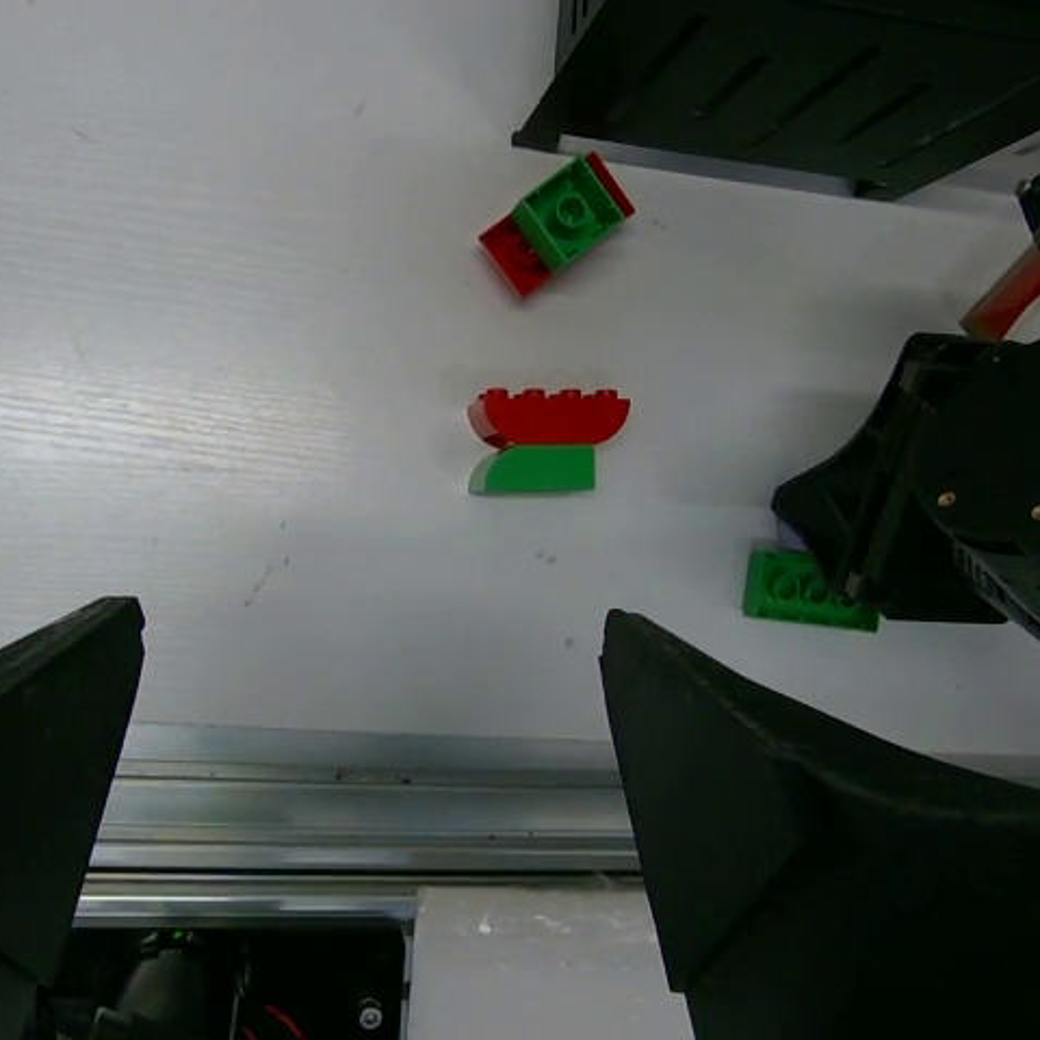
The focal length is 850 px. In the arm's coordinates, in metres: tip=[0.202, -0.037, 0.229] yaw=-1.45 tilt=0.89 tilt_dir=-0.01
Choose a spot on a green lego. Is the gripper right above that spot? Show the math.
Green lego: pixel (527, 466)
Spot straight below the gripper: (312, 562)
Offset right in the image ≈ 0.088 m
Offset up in the image ≈ 0.041 m
Image right, in the arm's axes = (cos(yaw), sin(yaw)) = (cos(-1.45), sin(-1.45)) = (0.121, -0.993)
Image up, in the arm's axes = (-sin(yaw), cos(yaw)) = (0.993, 0.121)
Move = offset right * image right + offset up * image up = 0.088 * (0.121, -0.993) + 0.041 * (0.993, 0.121) = (0.051, -0.082) m
Goal = tip + move = (0.202, -0.037) + (0.051, -0.082) = (0.253, -0.119) m
Length of the move = sqrt(0.051^2 + (-0.082)^2) = 0.097 m
Lined up (within 0.02 m)? 0.097 >= 0.02, so no
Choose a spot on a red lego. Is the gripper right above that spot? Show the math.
Red lego: pixel (523, 269)
Spot straight below the gripper: (312, 562)
Offset right in the image ≈ 0.088 m
Offset up in the image ≈ 0.125 m
Image right, in the arm's axes = (cos(yaw), sin(yaw)) = (cos(-1.45), sin(-1.45)) = (0.121, -0.993)
Image up, in the arm's axes = (-sin(yaw), cos(yaw)) = (0.993, 0.121)
Move = offset right * image right + offset up * image up = 0.088 * (0.121, -0.993) + 0.125 * (0.993, 0.121) = (0.135, -0.072) m
Goal = tip + move = (0.202, -0.037) + (0.135, -0.072) = (0.337, -0.109) m
Length of the move = sqrt(0.135^2 + (-0.072)^2) = 0.153 m
Lined up (within 0.02 m)? 0.153 >= 0.02, so no
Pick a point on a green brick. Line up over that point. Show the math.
Green brick: pixel (570, 211)
Spot straight below the gripper: (312, 562)
Offset right in the image ≈ 0.104 m
Offset up in the image ≈ 0.146 m
Image right, in the arm's axes = (cos(yaw), sin(yaw)) = (cos(-1.45), sin(-1.45)) = (0.121, -0.993)
Image up, in the arm's axes = (-sin(yaw), cos(yaw)) = (0.993, 0.121)
Move = offset right * image right + offset up * image up = 0.104 * (0.121, -0.993) + 0.146 * (0.993, 0.121) = (0.158, -0.086) m
Goal = tip + move = (0.202, -0.037) + (0.158, -0.086) = (0.360, -0.123) m
Length of the move = sqrt(0.158^2 + (-0.086)^2) = 0.180 m
Lined up before the move (within 0.02 m)? 0.180 >= 0.02, so no
